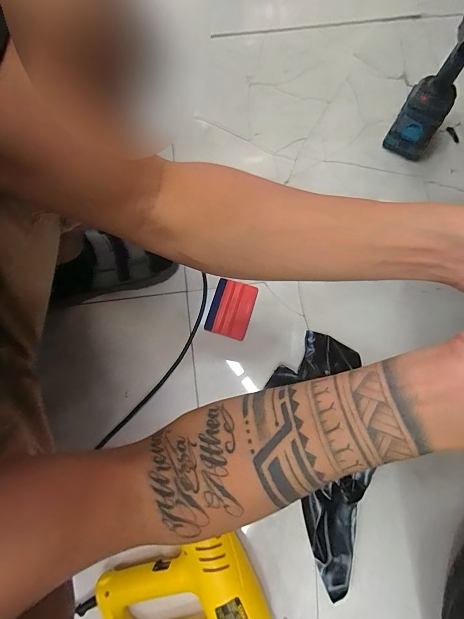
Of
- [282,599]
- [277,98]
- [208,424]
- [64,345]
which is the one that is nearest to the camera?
[208,424]

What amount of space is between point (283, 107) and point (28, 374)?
701 mm

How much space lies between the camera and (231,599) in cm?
41.7

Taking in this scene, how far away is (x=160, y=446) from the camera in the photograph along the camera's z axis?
24.0 cm

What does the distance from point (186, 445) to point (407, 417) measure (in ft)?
0.45

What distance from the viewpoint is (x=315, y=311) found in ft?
1.97

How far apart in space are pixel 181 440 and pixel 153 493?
3.6 cm

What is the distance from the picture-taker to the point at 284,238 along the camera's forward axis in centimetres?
23.5

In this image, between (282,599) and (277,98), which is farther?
(277,98)

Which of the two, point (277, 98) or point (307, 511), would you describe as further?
point (277, 98)

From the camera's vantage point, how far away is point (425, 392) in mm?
182

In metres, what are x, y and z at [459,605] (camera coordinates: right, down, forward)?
(0.254, 0.330, 0.376)

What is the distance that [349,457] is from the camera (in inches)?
7.50

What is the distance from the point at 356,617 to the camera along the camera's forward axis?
0.48m

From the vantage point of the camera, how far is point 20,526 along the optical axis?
6.73 inches

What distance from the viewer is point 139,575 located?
0.46 metres

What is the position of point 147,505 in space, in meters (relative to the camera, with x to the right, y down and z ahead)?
(-0.054, 0.125, 0.215)

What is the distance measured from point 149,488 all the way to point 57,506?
5.5 centimetres

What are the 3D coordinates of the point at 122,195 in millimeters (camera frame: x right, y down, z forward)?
(-78, -81, 239)

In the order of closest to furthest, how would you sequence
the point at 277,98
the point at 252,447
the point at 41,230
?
the point at 252,447 → the point at 41,230 → the point at 277,98

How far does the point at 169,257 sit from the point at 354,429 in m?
0.19

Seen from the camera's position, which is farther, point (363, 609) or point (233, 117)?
point (233, 117)

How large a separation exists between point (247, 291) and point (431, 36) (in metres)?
0.74
